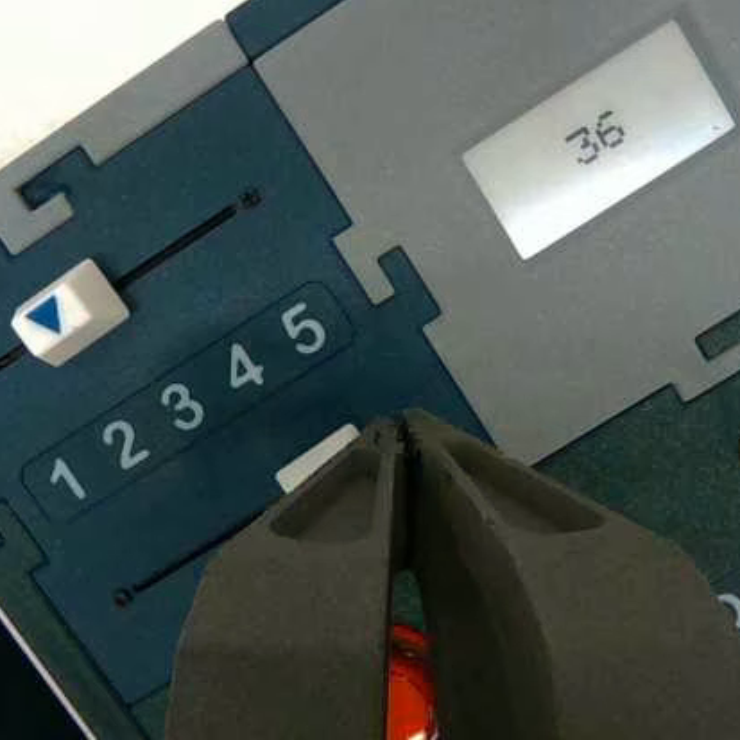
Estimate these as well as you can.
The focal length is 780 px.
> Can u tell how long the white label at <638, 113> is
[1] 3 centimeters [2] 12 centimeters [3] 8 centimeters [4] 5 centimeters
4
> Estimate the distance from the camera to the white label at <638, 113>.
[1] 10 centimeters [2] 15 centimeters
2
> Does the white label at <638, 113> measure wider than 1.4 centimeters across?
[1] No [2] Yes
2
